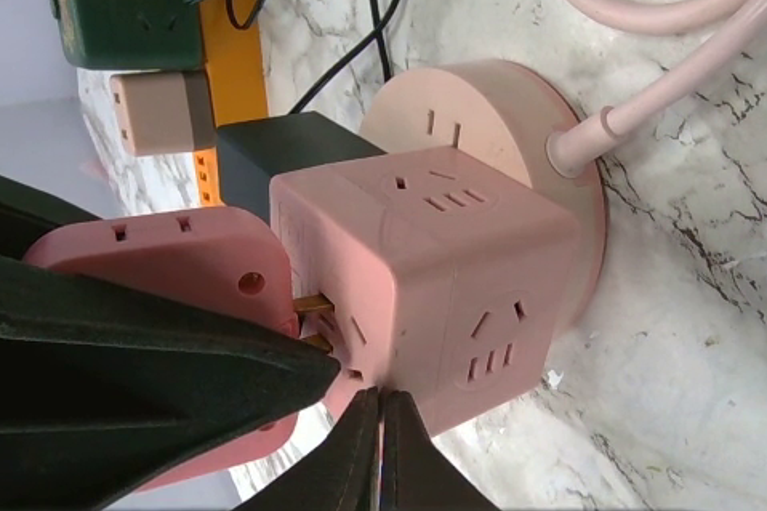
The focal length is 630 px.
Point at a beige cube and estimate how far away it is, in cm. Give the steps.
Location: (162, 112)
Opposite edges: (115, 116), (211, 109)
Apparent size = √((211 − 115)² + (116 − 109)²) = 96 px
Physical size ≈ 4.8 cm
Distance = focal length × physical size ÷ apparent size = 630 × 4.8 ÷ 96 = 31.5 cm
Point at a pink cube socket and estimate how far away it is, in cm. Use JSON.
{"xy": [426, 289], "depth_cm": 13.4}
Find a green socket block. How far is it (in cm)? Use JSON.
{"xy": [130, 0], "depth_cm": 29.0}
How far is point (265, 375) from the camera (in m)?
0.139
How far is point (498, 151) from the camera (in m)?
0.175
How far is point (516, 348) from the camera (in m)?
0.165
